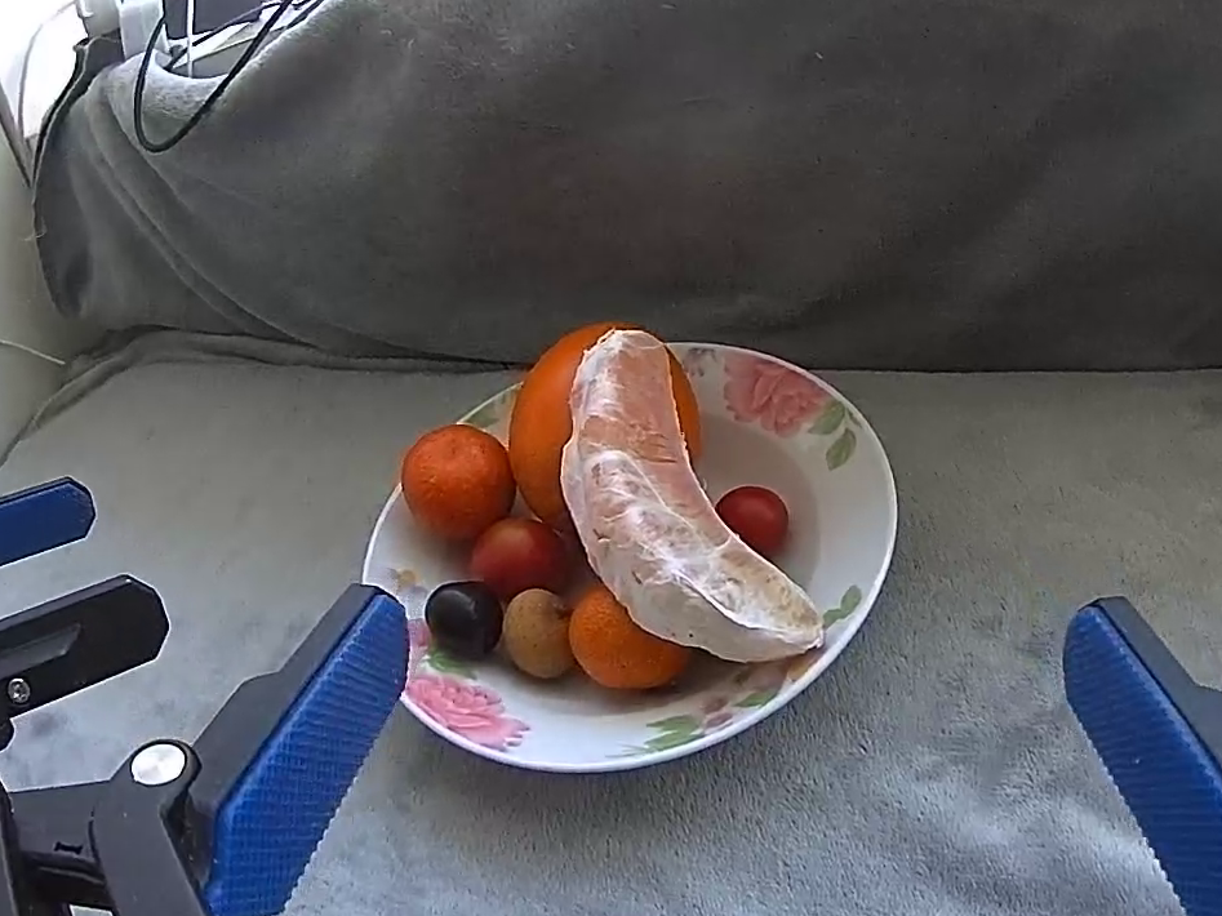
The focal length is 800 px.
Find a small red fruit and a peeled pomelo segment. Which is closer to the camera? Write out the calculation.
Small red fruit: at (520, 556), depth ~ 24.8 cm
Peeled pomelo segment: at (693, 585), depth ~ 19.4 cm
Depths: 19.4 < 24.8
Answer: peeled pomelo segment
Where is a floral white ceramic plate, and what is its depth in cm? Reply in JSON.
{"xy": [778, 427], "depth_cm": 28.8}
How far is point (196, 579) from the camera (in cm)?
29.5
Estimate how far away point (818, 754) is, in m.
0.21
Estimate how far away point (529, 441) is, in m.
0.26
